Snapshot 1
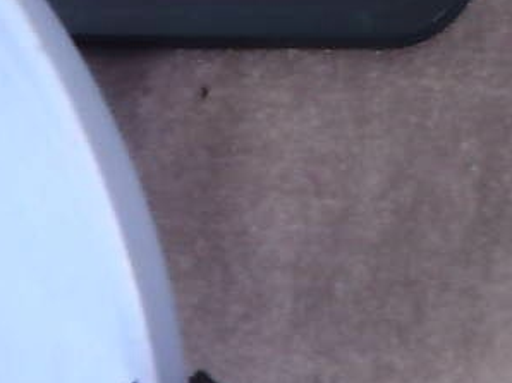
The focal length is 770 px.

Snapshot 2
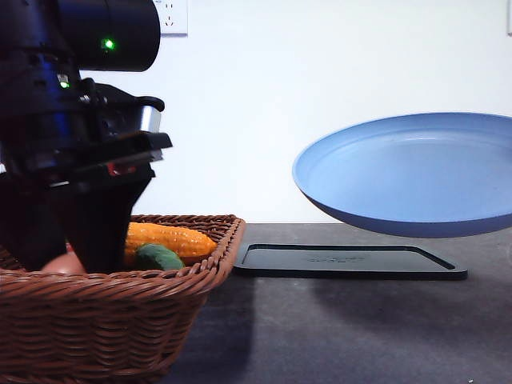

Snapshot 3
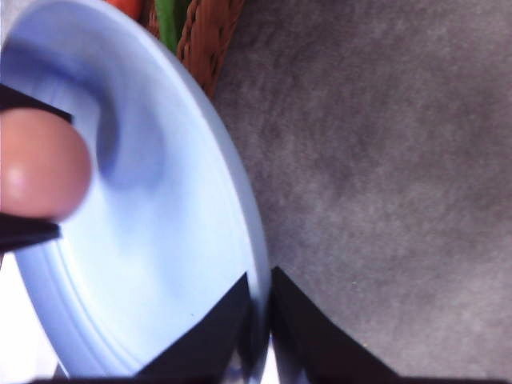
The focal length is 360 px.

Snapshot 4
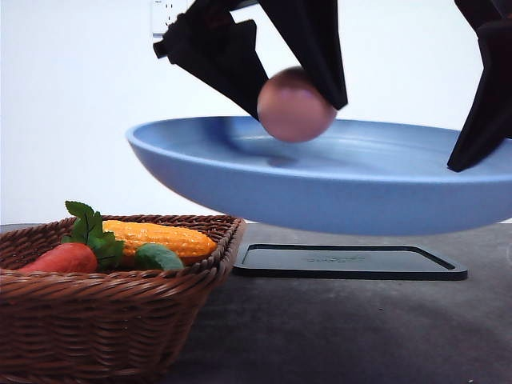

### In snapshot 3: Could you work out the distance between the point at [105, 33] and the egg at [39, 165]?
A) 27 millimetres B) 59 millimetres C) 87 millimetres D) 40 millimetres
B)

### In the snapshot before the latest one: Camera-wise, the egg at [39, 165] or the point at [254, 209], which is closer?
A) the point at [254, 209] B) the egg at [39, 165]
A)

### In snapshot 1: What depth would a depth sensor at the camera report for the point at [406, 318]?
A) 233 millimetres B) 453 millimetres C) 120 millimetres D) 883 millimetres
A)

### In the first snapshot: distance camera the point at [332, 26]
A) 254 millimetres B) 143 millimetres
A)

